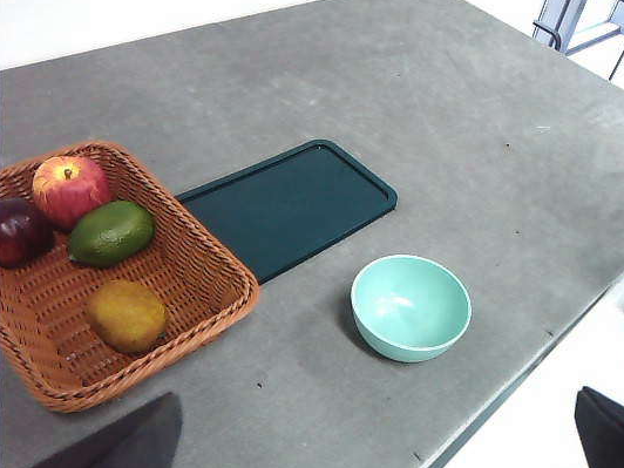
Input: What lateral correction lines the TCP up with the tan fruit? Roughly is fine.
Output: Left 22cm.
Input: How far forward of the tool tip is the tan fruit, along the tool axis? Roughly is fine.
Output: 31cm.
